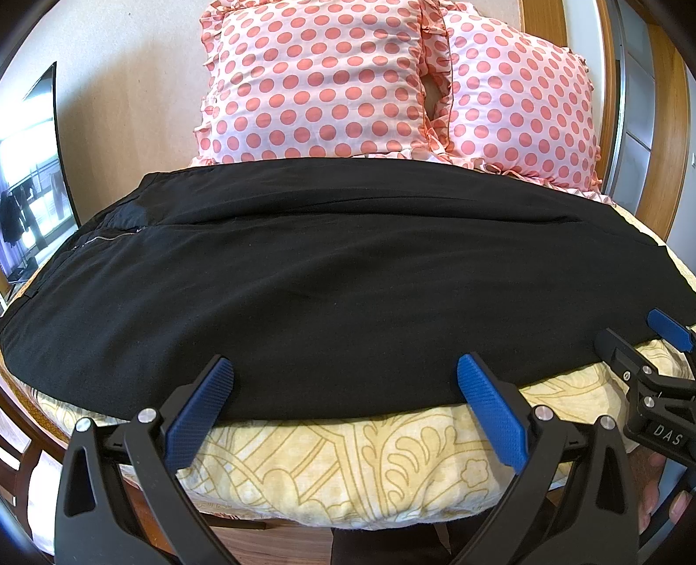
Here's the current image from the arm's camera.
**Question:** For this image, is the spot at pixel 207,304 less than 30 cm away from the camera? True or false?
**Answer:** True

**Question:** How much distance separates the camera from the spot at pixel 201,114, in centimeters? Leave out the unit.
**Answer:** 46.6

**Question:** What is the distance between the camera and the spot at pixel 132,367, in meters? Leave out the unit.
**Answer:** 0.096

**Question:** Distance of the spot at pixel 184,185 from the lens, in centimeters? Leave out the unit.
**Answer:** 33.3

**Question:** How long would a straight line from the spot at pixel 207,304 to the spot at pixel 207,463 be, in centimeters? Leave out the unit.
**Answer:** 8.5

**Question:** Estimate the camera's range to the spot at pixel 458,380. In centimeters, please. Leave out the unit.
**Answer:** 10.2

